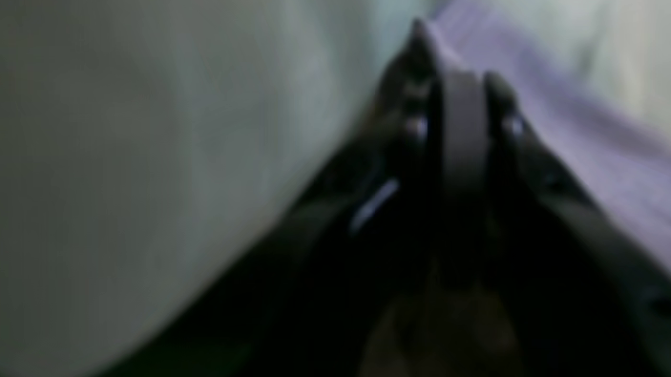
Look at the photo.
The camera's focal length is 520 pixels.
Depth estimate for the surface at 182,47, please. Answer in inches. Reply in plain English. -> From the viewpoint of this photo, the surface at 182,47 is 8.9 inches away.
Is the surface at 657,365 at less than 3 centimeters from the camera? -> no
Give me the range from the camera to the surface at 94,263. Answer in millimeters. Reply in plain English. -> Looking through the camera, the surface at 94,263 is about 216 millimeters away.
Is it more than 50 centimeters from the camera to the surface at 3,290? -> no
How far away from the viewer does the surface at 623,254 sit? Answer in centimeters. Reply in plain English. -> The distance from the camera to the surface at 623,254 is 6.6 centimeters.
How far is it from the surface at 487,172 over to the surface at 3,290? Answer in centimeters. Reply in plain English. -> Taking depth into account, the surface at 487,172 and the surface at 3,290 are 18.8 centimeters apart.
